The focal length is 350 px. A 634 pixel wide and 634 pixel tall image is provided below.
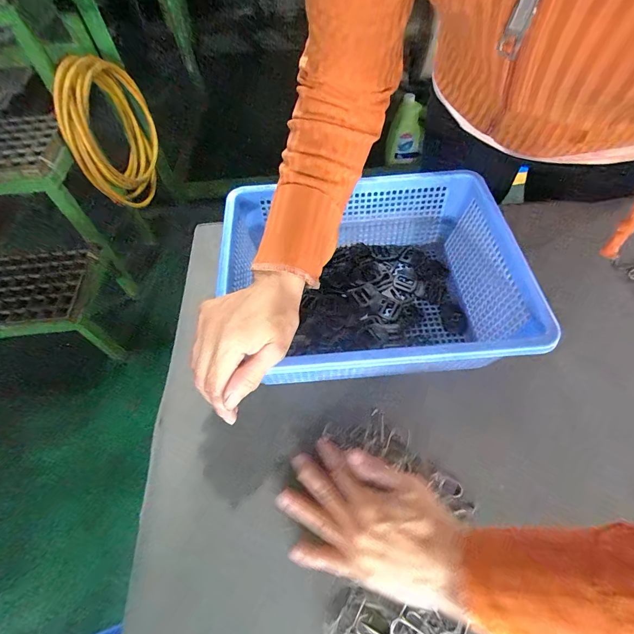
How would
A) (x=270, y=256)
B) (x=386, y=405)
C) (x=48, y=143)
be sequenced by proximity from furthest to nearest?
(x=48, y=143) → (x=386, y=405) → (x=270, y=256)

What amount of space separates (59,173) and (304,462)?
1013 millimetres

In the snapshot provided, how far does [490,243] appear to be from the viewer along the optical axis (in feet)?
1.25

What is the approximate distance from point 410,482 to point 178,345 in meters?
0.30

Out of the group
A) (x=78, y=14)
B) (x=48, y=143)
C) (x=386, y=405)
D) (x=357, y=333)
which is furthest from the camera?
(x=78, y=14)

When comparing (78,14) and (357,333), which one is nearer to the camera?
(357,333)

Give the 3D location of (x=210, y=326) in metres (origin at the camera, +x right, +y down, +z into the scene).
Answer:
(-0.085, 0.007, 0.279)

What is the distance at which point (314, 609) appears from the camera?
286 mm

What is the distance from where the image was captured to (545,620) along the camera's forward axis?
0.20 meters

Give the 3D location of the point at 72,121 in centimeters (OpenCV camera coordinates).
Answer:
(-63.9, -51.2, 90.5)

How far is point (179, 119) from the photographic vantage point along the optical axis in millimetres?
1966

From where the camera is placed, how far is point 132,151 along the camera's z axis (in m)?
1.20

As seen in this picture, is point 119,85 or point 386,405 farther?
point 119,85

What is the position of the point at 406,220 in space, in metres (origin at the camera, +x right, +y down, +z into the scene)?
(0.117, -0.128, 0.458)

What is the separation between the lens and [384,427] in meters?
0.35

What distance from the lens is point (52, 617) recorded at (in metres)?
0.65

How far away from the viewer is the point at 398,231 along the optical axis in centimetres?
47.1

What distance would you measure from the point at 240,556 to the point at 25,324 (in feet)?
2.92

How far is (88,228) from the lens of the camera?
1.06 metres

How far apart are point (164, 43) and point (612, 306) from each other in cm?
248.1

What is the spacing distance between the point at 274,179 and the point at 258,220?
141.1cm

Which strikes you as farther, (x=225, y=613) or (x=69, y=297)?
(x=69, y=297)

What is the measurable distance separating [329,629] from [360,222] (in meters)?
0.41
